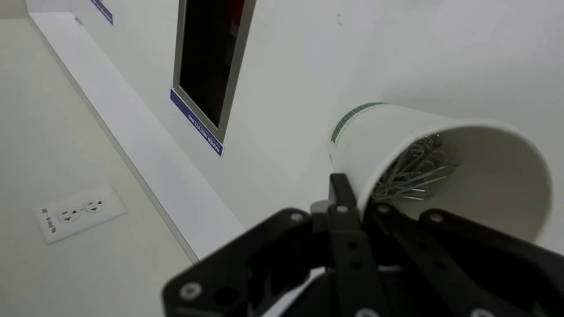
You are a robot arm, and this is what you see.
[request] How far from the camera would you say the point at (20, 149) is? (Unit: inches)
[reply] 23.1in
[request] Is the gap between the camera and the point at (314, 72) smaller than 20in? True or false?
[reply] true
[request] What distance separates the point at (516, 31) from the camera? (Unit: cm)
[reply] 21.5cm
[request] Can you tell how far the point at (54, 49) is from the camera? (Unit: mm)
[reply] 759mm
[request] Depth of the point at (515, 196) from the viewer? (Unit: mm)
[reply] 153mm
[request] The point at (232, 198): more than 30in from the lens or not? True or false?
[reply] false
